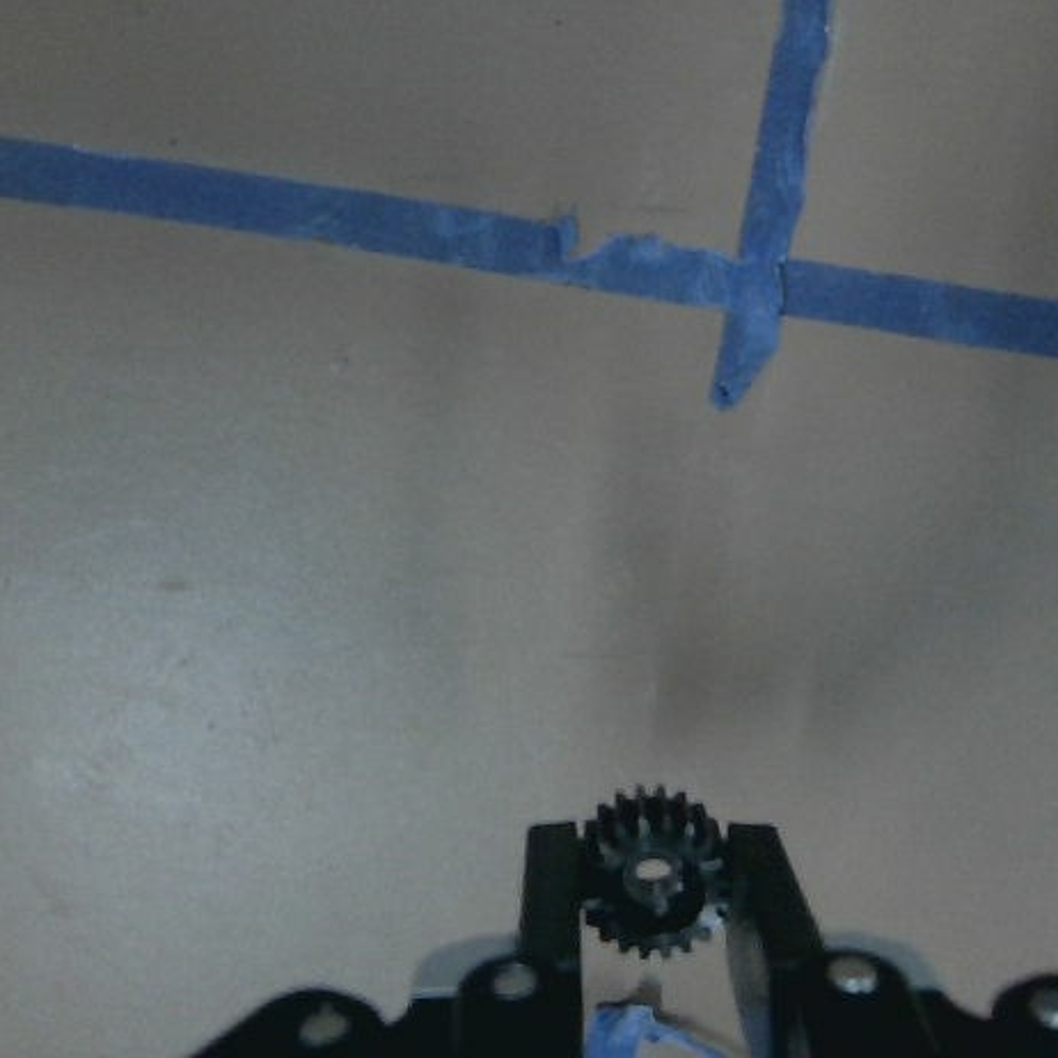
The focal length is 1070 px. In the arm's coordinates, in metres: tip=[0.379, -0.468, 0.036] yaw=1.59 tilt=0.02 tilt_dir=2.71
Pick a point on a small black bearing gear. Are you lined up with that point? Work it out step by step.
Small black bearing gear: pixel (651, 846)
Going straight down, the gripper lands at: (650, 891)
Offset right in the image ≈ -0.001 m
Offset up in the image ≈ 0.011 m
Image right, in the arm's axes = (cos(yaw), sin(yaw)) = (cos(1.59), sin(1.59)) = (-0.019, 1.000)
Image up, in the arm's axes = (-sin(yaw), cos(yaw)) = (-1.000, -0.019)
Move = offset right * image right + offset up * image up = -0.001 * (-0.019, 1.000) + 0.011 * (-1.000, -0.019) = (-0.011, -0.001) m
New position = tip + move = (0.379, -0.468) + (-0.011, -0.001) = (0.368, -0.469) m
Distance to move = sqrt((-0.011)^2 + (-0.001)^2) = 0.011 m
Lined up (within 0.02 m)? 0.011 < 0.02, so yes
